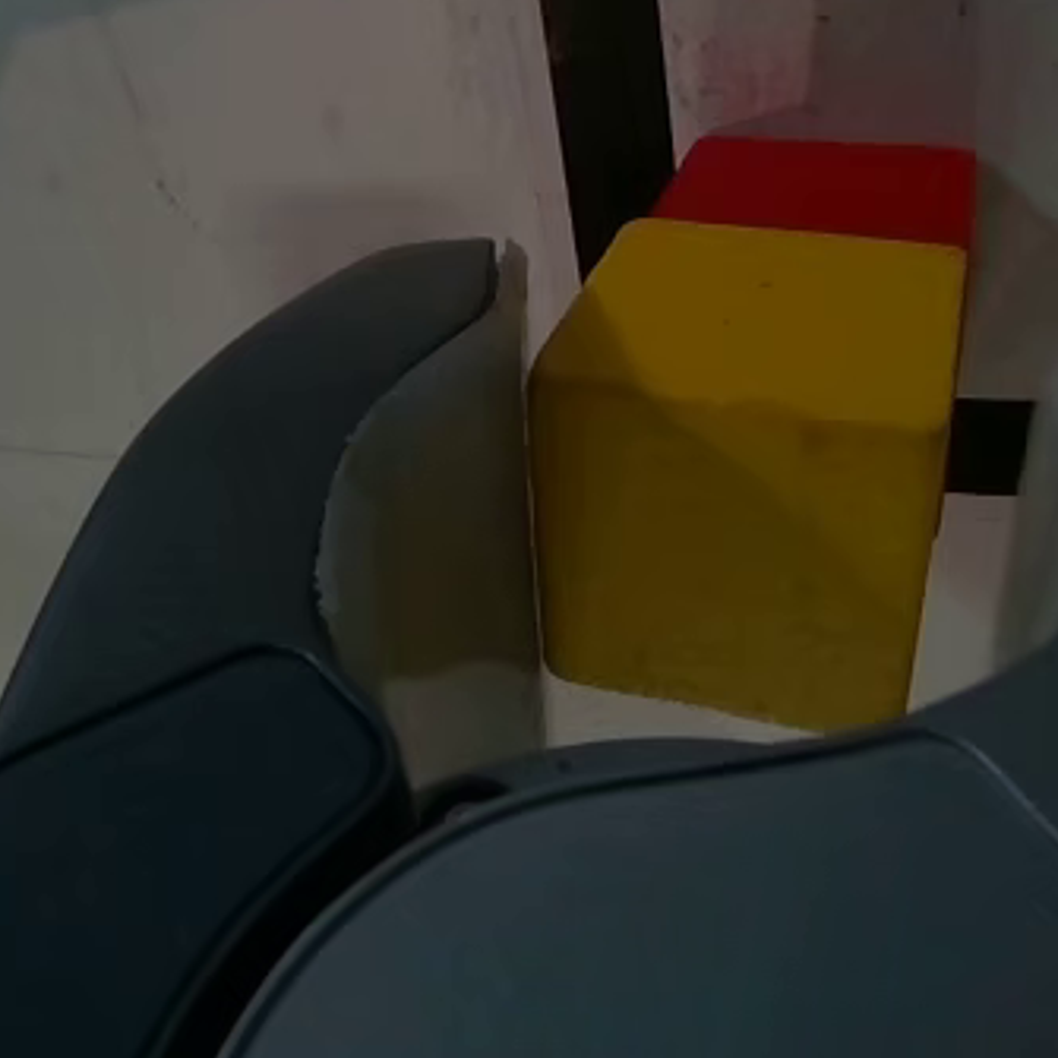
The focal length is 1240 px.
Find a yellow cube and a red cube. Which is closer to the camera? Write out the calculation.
Yellow cube: at (759, 468), depth: about 11.3 cm
Red cube: at (822, 187), depth: about 16.4 cm
Depths: 11.3 < 16.4
Closer to the camera: yellow cube
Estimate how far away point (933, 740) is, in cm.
6.1
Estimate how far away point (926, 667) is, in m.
0.222
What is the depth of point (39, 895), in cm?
6.3
